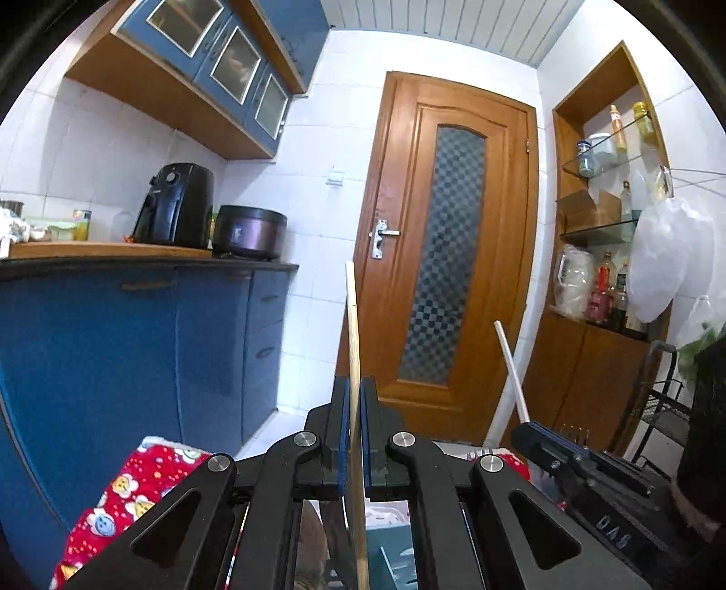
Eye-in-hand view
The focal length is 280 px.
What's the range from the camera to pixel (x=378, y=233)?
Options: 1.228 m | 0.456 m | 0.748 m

1.228 m

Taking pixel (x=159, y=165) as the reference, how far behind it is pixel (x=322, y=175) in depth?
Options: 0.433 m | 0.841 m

0.433 m

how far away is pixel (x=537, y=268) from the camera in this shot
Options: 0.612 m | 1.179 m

1.179 m

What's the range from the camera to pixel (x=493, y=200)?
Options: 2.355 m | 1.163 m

1.163 m

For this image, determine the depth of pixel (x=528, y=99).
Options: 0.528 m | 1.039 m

1.039 m

